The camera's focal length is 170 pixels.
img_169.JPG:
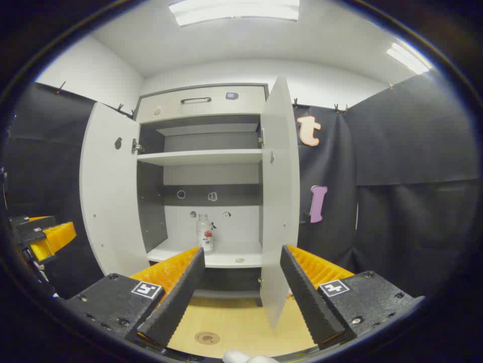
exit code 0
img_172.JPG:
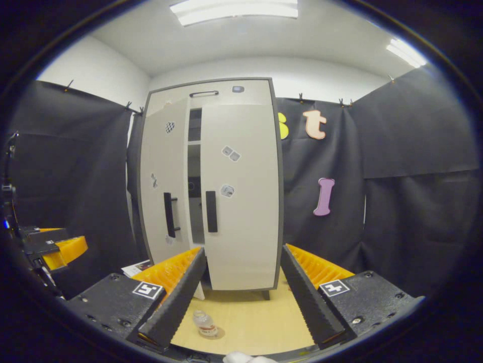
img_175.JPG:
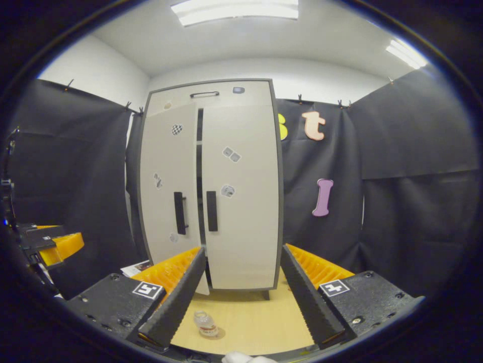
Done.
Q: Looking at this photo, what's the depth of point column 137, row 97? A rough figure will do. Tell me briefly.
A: Depth: 1271 mm.
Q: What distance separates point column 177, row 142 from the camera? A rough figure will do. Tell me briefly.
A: Point column 177, row 142 sits about 424 mm away.
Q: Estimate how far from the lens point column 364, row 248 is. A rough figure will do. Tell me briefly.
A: I'd estimate 869 mm.
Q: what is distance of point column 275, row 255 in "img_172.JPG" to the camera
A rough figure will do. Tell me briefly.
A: The depth is 482 mm.
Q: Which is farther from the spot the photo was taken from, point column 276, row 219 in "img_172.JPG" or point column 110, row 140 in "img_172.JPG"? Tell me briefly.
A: It would be point column 110, row 140 in "img_172.JPG".
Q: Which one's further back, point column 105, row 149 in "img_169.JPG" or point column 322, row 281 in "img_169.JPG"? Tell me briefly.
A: Point column 105, row 149 in "img_169.JPG" is the farther one.
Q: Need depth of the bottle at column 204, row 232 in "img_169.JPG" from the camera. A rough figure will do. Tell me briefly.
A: 617 mm or so.
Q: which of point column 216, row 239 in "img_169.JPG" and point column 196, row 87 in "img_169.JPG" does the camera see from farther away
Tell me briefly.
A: I think point column 216, row 239 in "img_169.JPG".
